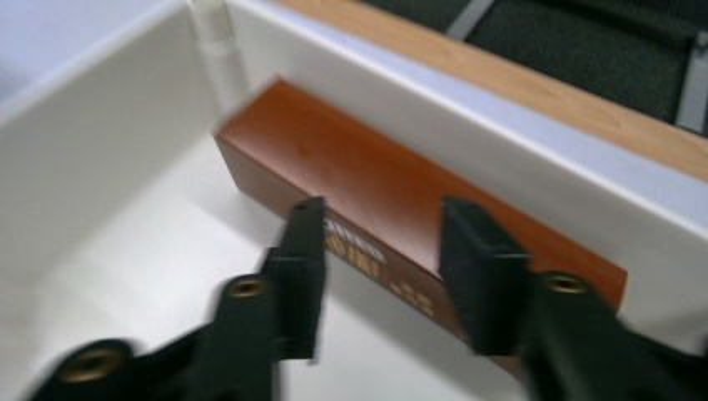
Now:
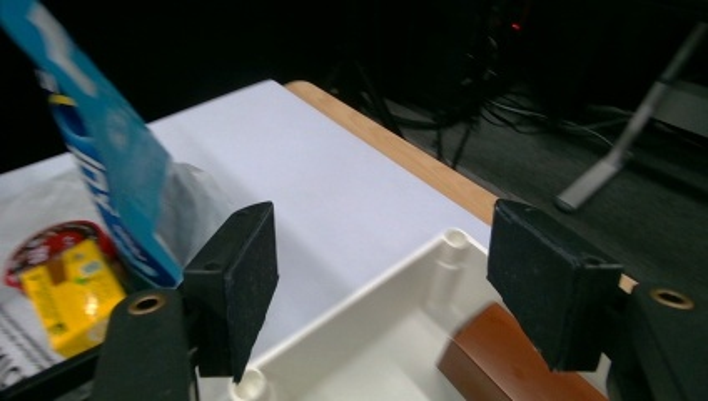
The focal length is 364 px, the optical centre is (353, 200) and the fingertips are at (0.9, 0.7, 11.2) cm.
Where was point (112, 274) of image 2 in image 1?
out of view
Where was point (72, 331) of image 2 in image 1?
out of view
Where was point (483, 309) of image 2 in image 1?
[262, 89]
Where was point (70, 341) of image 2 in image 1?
out of view
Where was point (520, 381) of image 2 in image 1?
[304, 161]
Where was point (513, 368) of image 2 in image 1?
[297, 145]
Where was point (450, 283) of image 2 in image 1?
[233, 78]
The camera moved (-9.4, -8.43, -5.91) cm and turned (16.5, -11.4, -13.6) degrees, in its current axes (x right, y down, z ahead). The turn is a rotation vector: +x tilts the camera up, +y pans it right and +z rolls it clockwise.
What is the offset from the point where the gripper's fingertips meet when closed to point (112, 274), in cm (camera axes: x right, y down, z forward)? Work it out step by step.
In image 1: out of view, so can't triangulate
Depth by eye ≈ 22.0 cm
Right of the camera = (x − centre x) × depth / focal length = (112 − 353) × 22.0 / 364 = -14.6 cm
Down from the camera = (y − centre y) × depth / focal length = (274 − 200) × 22.0 / 364 = 4.5 cm
Offset = (right, down, depth) − fingertips = (-14.6, 4.5, 22.0) − (0.9, 0.7, 11.2) = (-15.5, 3.8, 10.8) cm
Is that point where the fingertips would close? no
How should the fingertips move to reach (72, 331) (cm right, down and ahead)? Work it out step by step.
In image 1: out of view, so can't triangulate
Depth by eye ≈ 19.4 cm
Right of the camera ≈ -15.1 cm
Down from the camera ≈ 7.1 cm
Offset = (right, down, depth) − fingertips = (-15.1, 7.1, 19.4) − (0.9, 0.7, 11.2) = (-16.0, 6.4, 8.2) cm
Is that point where the fingertips would close? no
